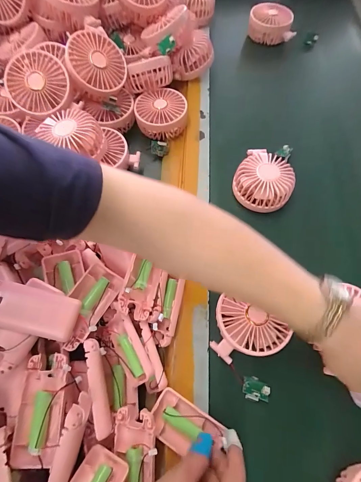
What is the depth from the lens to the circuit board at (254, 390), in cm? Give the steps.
Opposite edges: (242, 388), (270, 388)
True size across the view ≈ 3.4 cm
Size in the image = 270 - 242 = 28 px
Focal length ≈ 260 px
Depth = focal length × true size / size in the image = 260 × 3.4 / 28 = 31.6 cm
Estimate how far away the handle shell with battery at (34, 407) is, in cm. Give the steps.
Opposite edges: (55, 353), (31, 469)
True size across the view ≈ 11.8 cm
Size in the image = √((55 - 31)² + (469 - 353)²) = 118 px
Depth = focal length × true size / size in the image = 260 × 11.8 / 118 = 26.0 cm
